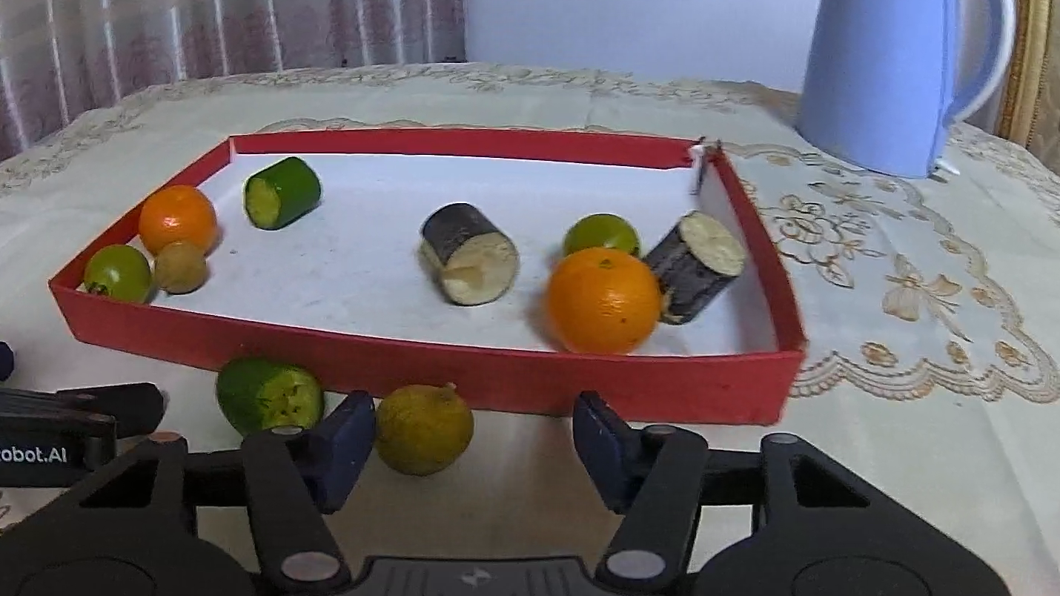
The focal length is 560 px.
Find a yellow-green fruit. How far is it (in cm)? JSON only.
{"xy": [423, 424], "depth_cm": 15.7}
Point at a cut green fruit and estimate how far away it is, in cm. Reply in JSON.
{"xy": [283, 190], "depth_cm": 28.6}
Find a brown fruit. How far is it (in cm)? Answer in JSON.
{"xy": [180, 267], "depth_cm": 23.7}
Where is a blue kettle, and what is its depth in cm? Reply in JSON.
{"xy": [880, 99], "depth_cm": 35.4}
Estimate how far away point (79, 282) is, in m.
0.222
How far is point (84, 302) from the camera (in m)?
0.197
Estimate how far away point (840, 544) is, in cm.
5.1
